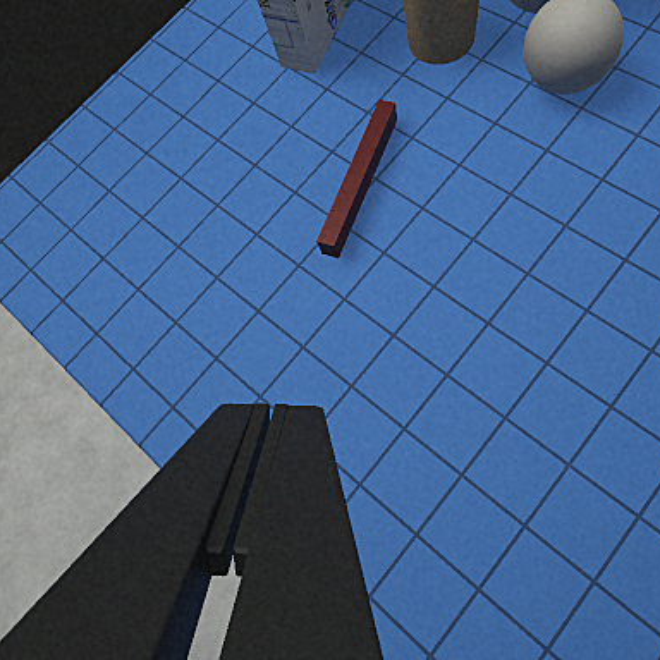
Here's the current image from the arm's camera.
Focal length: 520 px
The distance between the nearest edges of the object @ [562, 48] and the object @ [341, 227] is 83 millimeters.
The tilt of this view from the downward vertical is 22 deg.
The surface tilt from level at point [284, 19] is 90 deg.
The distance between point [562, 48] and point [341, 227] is 163 millimeters.
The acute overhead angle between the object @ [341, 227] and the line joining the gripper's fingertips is 70 deg.
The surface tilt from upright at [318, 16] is 0 deg.
